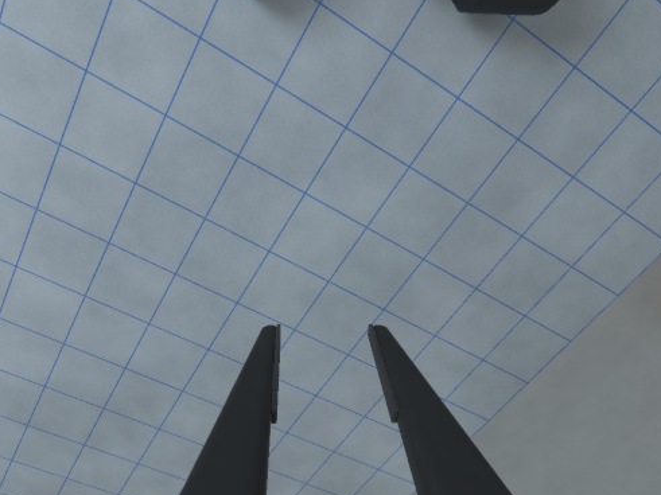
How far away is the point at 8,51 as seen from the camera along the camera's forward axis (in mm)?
140

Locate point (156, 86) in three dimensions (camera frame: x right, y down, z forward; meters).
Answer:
(-0.069, -0.064, 0.151)

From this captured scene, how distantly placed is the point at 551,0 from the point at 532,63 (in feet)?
0.11

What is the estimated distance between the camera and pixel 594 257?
0.20m

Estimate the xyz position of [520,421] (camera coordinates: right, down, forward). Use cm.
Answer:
(64.8, 59.7, 146.2)

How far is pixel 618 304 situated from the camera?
127.5 cm

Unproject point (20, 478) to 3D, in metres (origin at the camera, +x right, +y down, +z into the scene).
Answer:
(-0.190, 0.141, 0.237)

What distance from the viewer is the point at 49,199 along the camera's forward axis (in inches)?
6.53

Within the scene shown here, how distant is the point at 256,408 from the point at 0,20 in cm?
16.6

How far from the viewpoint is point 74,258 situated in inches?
7.05

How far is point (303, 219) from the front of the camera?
181mm

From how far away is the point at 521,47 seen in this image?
15.9 cm

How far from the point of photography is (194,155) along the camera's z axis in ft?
0.54

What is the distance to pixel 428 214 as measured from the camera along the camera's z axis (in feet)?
0.61
